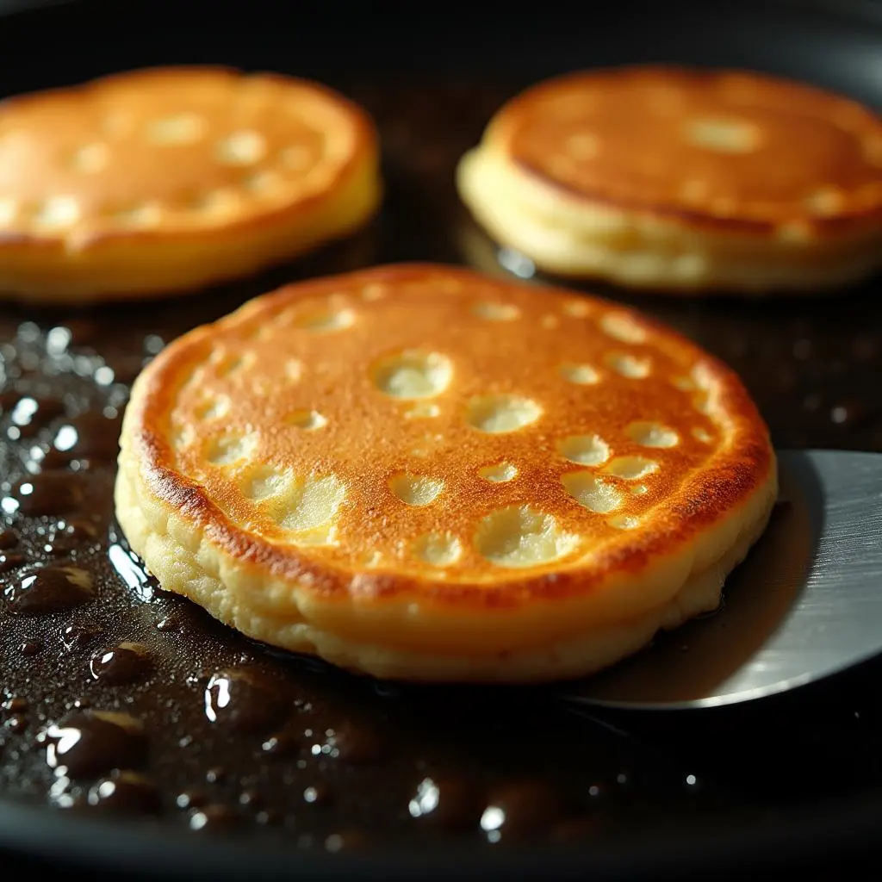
* **the pancake seen at (444, 476) overall length:** 4 inches
* **camera-to-pancake seen at (444, 476) distance:** 10 inches
